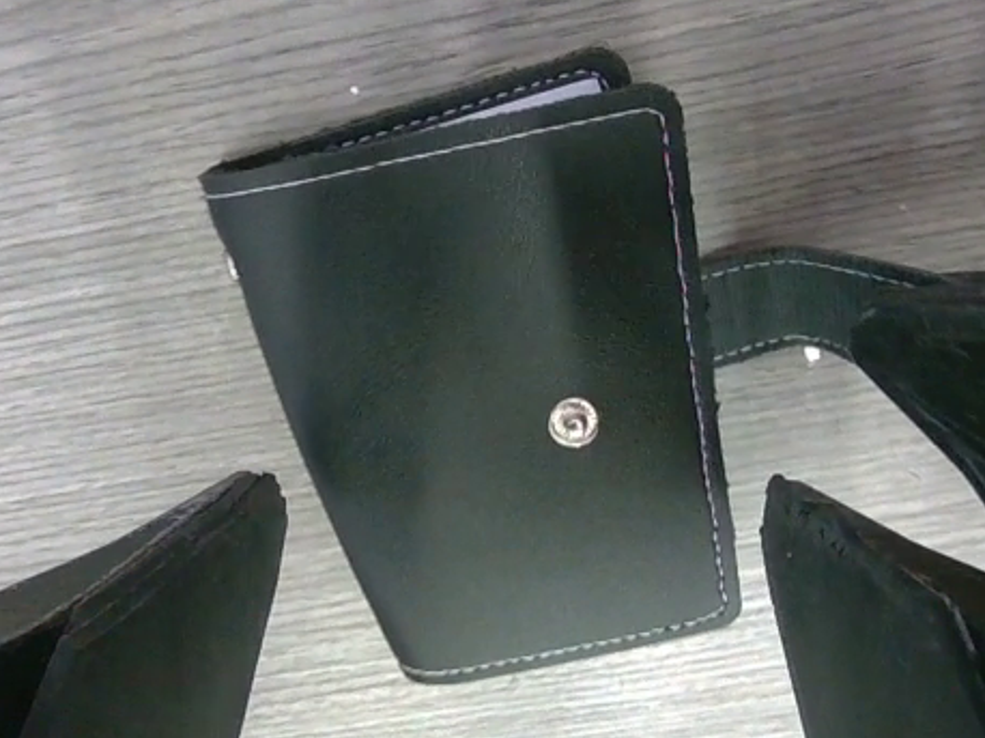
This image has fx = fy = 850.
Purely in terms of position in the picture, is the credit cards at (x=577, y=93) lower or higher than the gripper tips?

higher

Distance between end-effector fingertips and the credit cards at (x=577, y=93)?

around 6.9cm

